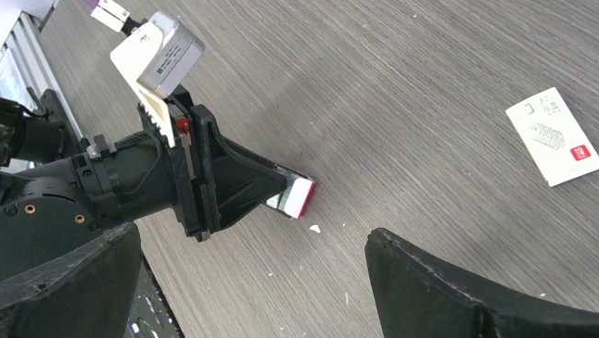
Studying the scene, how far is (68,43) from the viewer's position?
0.60 m

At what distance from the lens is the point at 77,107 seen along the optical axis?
0.57 metres

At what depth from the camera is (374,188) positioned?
339 millimetres

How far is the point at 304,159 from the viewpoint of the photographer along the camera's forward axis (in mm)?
374

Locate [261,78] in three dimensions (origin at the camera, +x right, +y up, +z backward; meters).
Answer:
(-0.040, 0.092, -0.412)

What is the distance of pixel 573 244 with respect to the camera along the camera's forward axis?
0.891ft

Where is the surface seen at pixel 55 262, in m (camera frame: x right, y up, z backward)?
(-0.065, -0.025, -0.099)

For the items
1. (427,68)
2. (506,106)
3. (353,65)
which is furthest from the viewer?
(353,65)

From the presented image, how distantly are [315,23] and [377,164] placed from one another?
5.99 inches

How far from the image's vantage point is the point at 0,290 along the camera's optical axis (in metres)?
0.08

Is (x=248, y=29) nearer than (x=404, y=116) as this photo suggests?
No

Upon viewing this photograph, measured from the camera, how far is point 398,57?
347mm

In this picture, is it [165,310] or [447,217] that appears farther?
[165,310]

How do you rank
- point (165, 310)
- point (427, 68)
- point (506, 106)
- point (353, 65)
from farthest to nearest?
point (165, 310) → point (353, 65) → point (427, 68) → point (506, 106)

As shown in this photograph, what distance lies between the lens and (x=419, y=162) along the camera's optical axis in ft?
1.07

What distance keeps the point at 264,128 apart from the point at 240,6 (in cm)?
14.6

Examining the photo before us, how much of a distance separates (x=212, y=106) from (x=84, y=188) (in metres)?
0.22

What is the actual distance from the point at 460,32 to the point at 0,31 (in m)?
0.78

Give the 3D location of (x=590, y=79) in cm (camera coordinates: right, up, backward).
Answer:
(18.9, 5.8, -28.2)

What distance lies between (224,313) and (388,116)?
243 millimetres

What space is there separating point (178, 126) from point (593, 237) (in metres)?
0.27

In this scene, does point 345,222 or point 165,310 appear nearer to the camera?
point 345,222

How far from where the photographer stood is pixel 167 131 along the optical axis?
0.809 feet
